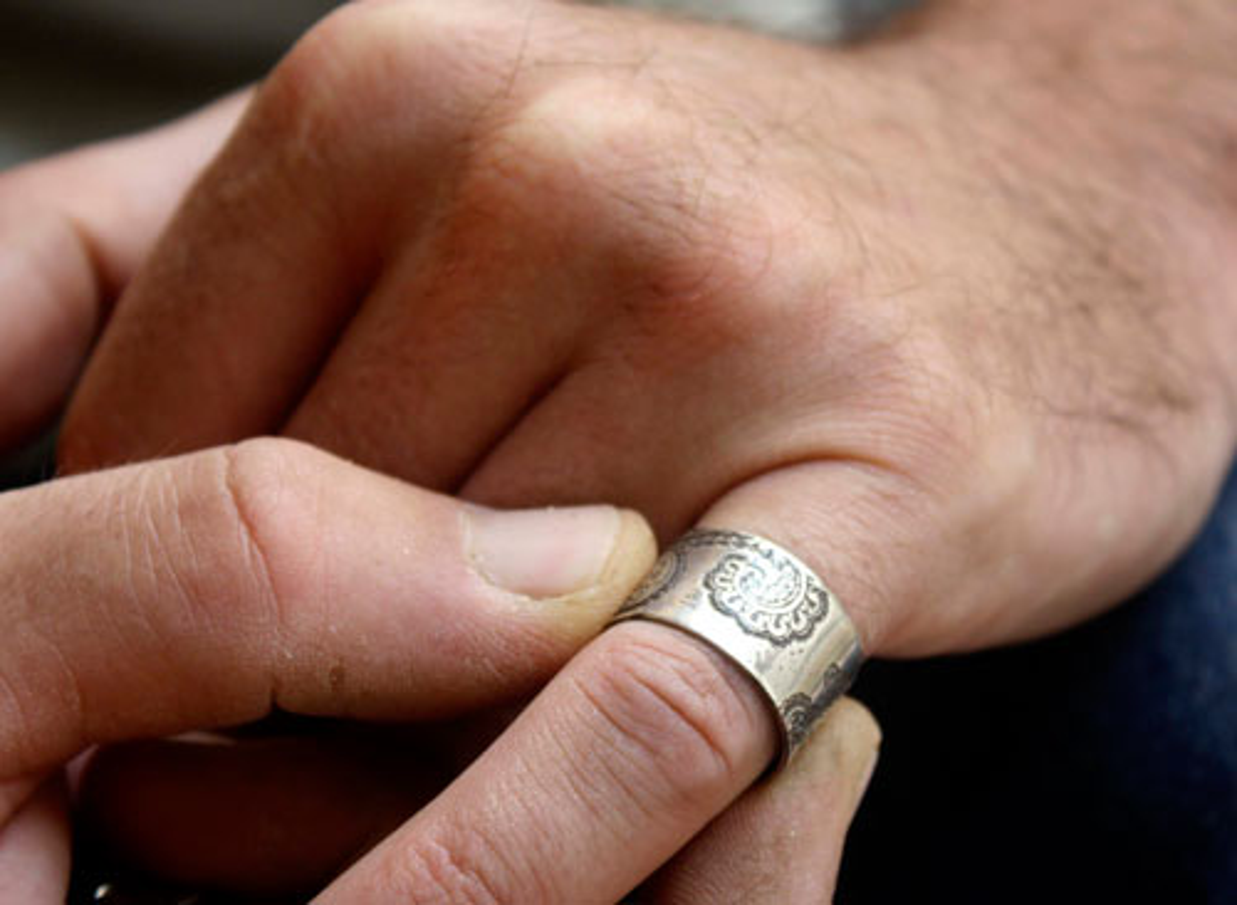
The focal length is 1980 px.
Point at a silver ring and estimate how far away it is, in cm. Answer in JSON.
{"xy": [758, 621], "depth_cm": 17.3}
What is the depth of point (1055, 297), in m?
0.215
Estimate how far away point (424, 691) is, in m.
0.181
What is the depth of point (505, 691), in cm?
18.2
